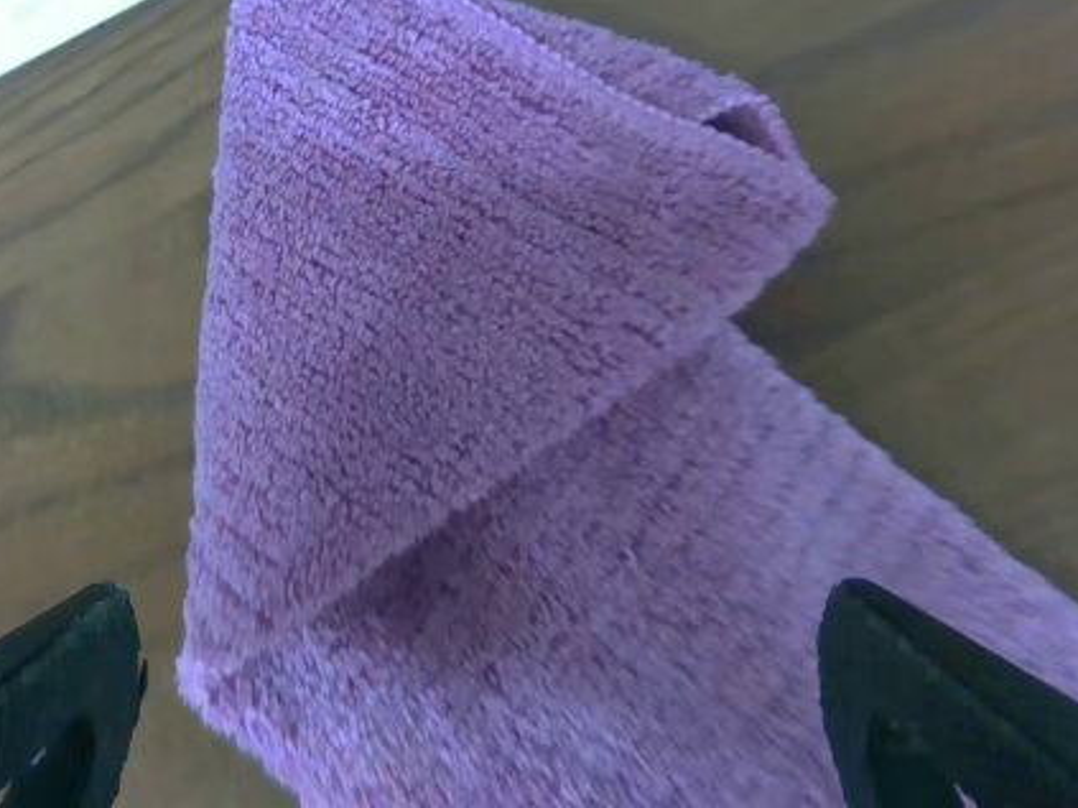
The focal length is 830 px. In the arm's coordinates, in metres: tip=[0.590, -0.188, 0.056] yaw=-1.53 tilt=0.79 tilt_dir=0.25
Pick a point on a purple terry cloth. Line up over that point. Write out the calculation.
Purple terry cloth: at (544, 511)
Where the gripper would land: (520, 647)
Gap right in the image ≈ 0.004 m
Gap up in the image ≈ 0.023 m
Image right, in the arm's axes = (cos(yaw), sin(yaw)) = (cos(-1.53), sin(-1.53)) = (0.041, -0.999)
Image up, in the arm's axes = (-sin(yaw), cos(yaw)) = (0.999, 0.041)
Move = gap right × image right + gap up × image up = 0.004 × (0.041, -0.999) + 0.023 × (0.999, 0.041) = (0.023, -0.003) m
Goal = tip + move = (0.590, -0.188) + (0.023, -0.003) = (0.613, -0.191) m
Distance to move = √(0.023² + (-0.003)²) = 0.023 m
Lined up to begin with (within 0.02 m)? 0.023 ≥ 0.02, so no
